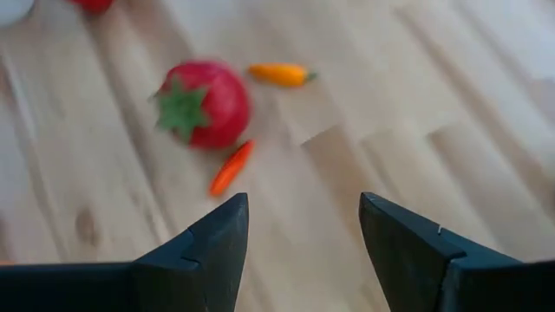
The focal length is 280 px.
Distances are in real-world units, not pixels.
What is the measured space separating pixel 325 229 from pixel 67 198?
227 millimetres

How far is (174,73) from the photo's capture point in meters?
0.189

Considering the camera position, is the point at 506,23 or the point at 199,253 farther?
the point at 506,23

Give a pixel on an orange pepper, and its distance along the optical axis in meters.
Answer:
(277, 74), 0.239 meters

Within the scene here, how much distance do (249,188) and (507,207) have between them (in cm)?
19.9

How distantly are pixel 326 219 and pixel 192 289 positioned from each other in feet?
0.584

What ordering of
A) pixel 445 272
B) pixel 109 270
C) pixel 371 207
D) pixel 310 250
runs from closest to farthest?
pixel 109 270
pixel 445 272
pixel 371 207
pixel 310 250

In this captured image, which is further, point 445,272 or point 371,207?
point 371,207

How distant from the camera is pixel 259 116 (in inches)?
9.58

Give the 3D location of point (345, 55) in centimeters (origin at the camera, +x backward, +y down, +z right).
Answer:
(-24.6, -8.9, 5.5)

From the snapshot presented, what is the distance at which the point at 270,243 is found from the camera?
223 millimetres

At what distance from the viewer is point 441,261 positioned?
60mm

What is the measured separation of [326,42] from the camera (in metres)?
0.250

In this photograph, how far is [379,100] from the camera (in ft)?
0.774

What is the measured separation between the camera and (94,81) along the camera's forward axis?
26.6cm

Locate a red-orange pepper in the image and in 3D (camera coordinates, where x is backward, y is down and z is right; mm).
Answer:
[231, 169], at (-228, 10, -42)

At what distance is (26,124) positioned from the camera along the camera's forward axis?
26.5cm

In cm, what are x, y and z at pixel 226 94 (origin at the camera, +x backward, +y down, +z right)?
(-18.9, -4.2, -3.8)

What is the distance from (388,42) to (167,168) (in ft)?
0.725
